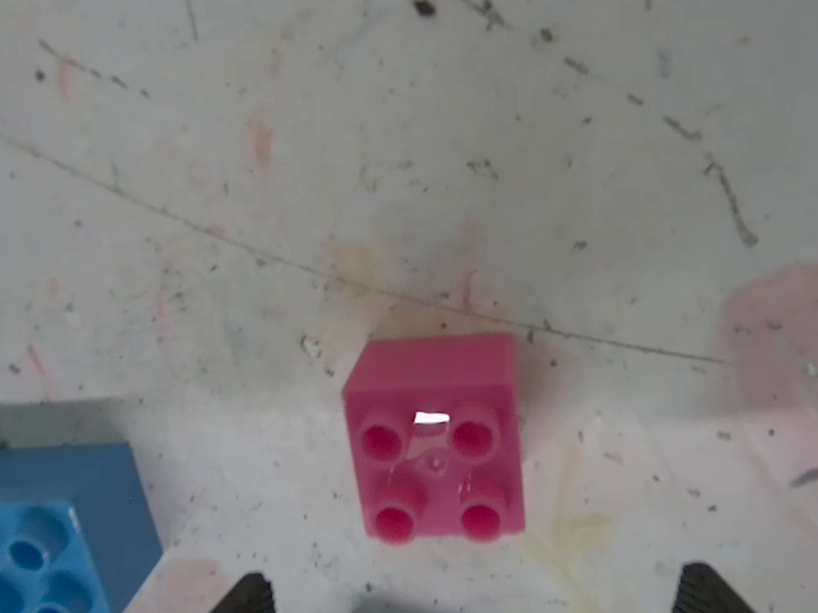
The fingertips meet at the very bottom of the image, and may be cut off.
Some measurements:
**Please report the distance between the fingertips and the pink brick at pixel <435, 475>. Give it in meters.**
That's about 0.021m.

